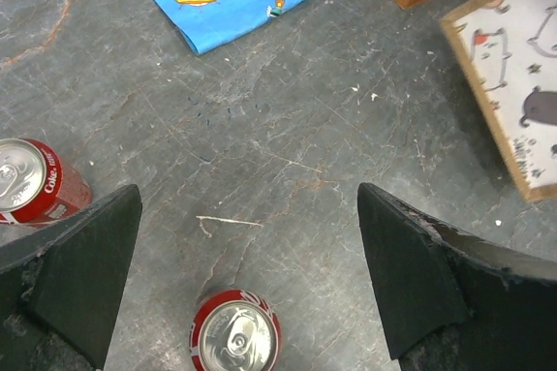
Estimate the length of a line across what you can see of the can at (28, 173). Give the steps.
True span ≈ 6.1 cm
Opposite edges: (24, 223), (32, 140)
Apparent span = √((32 − 24)² + (223 − 140)²) = 83 px
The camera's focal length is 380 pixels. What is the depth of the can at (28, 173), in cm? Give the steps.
Depth = focal length × true span ÷ apparent span = 380 × 6.1 ÷ 83 = 27.9 cm
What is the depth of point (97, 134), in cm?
39.7
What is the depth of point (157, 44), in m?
0.441
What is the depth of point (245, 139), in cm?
41.8
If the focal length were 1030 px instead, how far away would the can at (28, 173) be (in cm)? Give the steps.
Depth = focal length × true span ÷ apparent span = 1030 × 6.1 ÷ 83 = 75.7 cm
